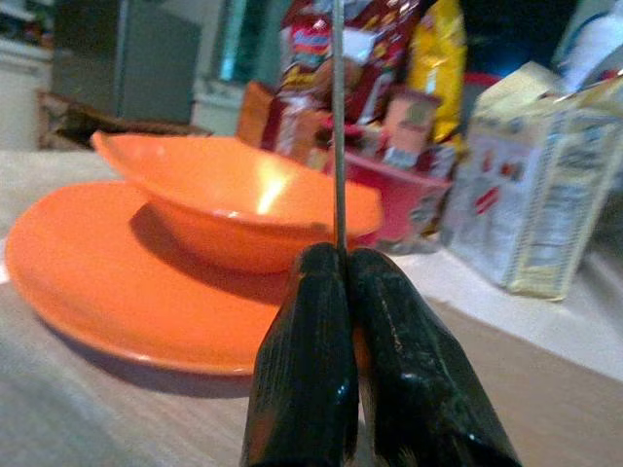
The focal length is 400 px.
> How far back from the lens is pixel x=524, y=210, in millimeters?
369 mm
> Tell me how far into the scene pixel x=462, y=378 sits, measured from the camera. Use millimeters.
60 mm
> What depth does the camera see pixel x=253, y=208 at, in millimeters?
317 mm
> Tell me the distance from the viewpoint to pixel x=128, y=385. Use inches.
5.9 in
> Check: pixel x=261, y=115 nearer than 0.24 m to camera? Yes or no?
No
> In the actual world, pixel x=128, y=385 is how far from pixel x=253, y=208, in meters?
0.185 m
